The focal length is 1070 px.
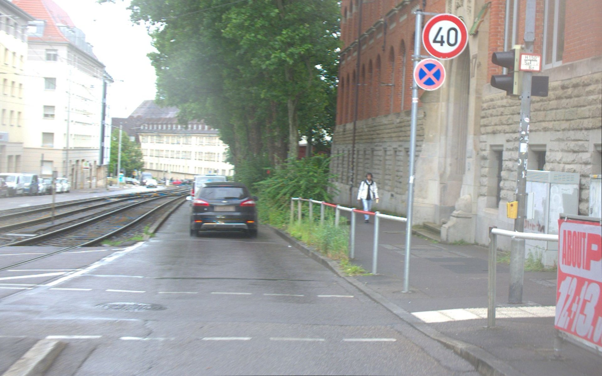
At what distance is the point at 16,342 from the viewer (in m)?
8.42

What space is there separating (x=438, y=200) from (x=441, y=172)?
725 mm

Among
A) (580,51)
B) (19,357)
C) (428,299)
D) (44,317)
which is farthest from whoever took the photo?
(580,51)

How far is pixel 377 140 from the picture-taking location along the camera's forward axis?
50.1 metres

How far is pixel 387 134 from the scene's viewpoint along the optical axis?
1869 inches

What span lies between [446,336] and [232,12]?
3204cm

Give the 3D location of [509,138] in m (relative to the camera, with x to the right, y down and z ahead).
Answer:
(4.39, -0.95, 22.38)

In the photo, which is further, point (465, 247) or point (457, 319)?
point (465, 247)

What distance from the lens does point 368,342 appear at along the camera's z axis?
9.97m

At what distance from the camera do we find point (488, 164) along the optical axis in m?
24.0

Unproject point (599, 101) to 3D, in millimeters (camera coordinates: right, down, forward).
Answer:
(4733, -1293, 16949)

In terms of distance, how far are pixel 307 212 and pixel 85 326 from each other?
19.2 metres

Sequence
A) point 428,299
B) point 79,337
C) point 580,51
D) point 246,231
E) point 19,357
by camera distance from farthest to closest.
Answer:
1. point 246,231
2. point 580,51
3. point 428,299
4. point 79,337
5. point 19,357

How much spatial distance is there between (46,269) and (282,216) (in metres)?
17.7

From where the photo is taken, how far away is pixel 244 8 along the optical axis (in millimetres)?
36729

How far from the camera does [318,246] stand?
905 inches

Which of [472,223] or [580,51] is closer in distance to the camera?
[580,51]

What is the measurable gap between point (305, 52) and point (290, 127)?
542 inches

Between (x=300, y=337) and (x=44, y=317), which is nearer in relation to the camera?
(x=300, y=337)

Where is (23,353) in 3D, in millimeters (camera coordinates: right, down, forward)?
(-2031, 1241, 7929)

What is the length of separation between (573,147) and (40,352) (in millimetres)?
12089

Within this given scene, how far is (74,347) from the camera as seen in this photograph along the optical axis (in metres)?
8.99

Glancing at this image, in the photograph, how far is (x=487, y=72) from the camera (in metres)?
24.1
